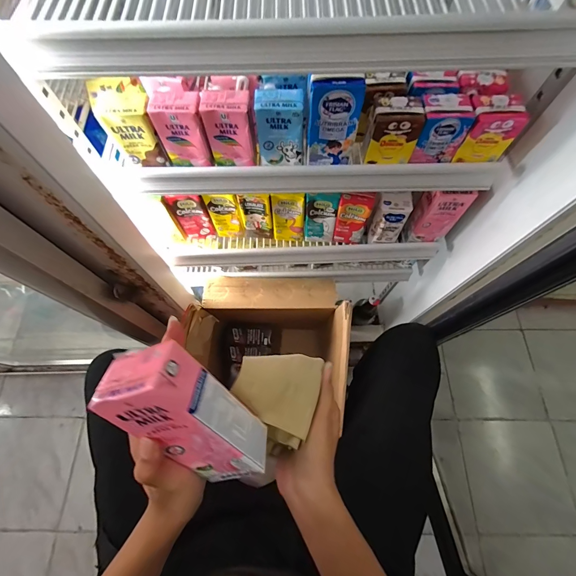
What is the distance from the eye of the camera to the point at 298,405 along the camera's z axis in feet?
0.914

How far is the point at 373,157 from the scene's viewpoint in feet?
1.199

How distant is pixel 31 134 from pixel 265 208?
289 millimetres

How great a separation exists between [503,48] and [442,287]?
39.2 centimetres

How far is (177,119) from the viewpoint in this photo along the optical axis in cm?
32.0

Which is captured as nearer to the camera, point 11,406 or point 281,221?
point 281,221

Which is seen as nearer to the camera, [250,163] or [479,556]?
[250,163]

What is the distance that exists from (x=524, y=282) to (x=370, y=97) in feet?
0.913

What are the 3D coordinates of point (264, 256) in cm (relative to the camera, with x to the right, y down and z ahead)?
(-4.2, -5.7, 56.6)

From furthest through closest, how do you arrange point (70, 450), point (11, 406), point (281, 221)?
point (11, 406)
point (70, 450)
point (281, 221)

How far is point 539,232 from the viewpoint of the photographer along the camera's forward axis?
0.366m

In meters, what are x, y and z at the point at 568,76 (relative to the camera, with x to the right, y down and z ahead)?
(0.285, -0.215, 0.313)

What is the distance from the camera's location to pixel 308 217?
0.500 m

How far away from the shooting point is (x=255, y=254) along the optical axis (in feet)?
1.835

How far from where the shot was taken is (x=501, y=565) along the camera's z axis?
97.6 cm

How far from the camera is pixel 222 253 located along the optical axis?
55.1 cm

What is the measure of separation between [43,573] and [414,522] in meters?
1.129

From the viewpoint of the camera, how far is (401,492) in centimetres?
46.5

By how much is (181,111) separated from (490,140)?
340mm

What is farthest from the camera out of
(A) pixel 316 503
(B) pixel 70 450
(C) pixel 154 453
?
(B) pixel 70 450

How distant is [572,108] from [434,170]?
13.2cm

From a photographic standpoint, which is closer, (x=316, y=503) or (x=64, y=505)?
(x=316, y=503)

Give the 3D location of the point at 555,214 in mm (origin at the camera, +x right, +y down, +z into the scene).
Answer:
(292, -80, 336)
